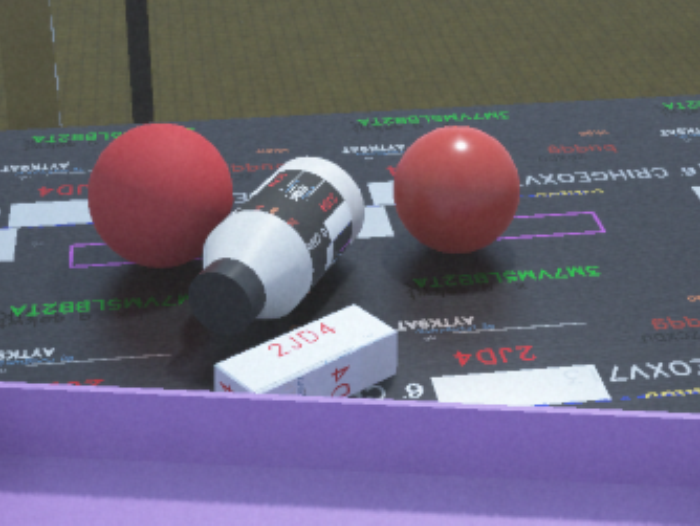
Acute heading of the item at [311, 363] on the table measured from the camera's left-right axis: 40 deg
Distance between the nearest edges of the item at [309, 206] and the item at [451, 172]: 1.5 centimetres
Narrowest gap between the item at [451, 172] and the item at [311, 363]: 7.2 centimetres
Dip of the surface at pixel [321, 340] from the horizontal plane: 0 deg
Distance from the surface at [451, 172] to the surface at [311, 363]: 13.2 centimetres
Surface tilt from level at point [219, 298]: 90 deg
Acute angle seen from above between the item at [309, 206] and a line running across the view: 67 deg
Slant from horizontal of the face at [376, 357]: 90 deg
